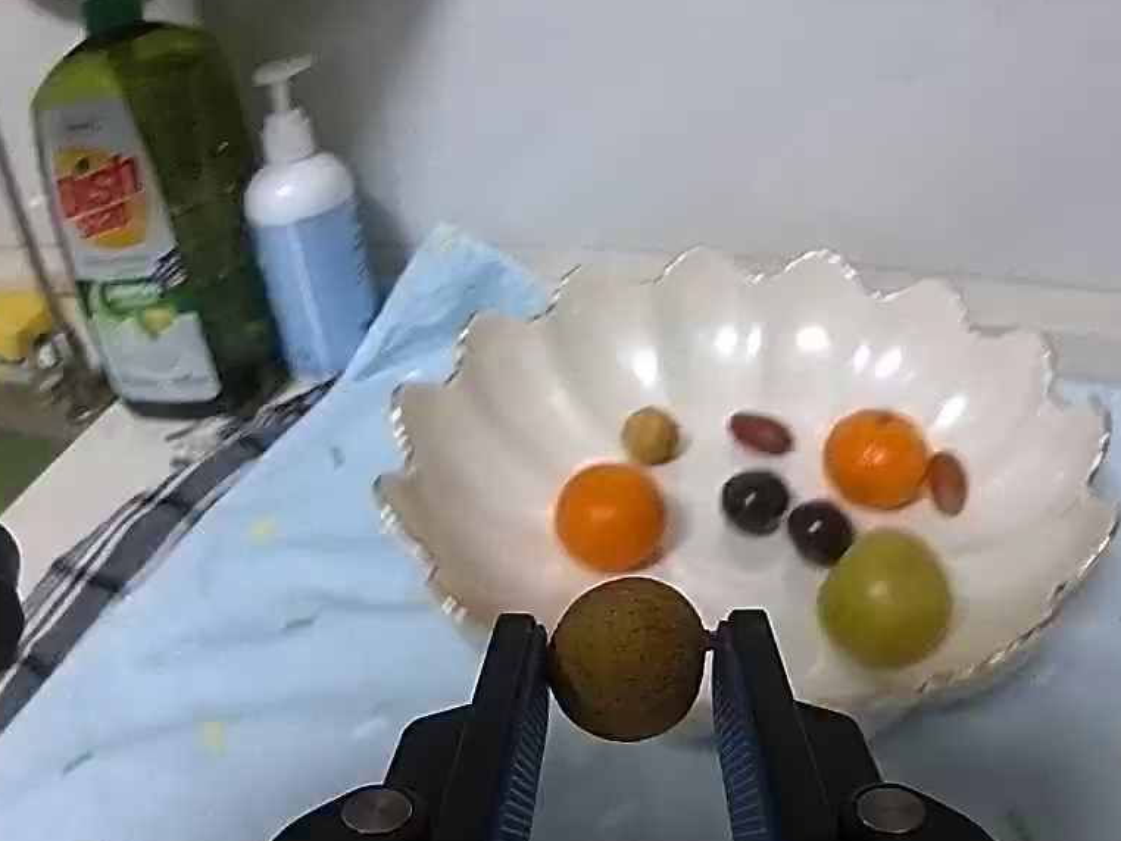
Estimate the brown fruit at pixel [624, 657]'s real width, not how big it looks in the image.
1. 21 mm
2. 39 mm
1

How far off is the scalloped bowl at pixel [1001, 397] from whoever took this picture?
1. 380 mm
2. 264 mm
1

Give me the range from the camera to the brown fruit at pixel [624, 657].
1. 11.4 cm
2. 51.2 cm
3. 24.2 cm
1

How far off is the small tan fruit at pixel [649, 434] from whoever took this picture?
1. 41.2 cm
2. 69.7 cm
1

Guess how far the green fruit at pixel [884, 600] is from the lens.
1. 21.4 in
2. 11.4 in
2

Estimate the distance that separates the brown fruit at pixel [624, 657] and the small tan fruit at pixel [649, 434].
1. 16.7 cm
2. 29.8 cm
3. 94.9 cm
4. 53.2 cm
2

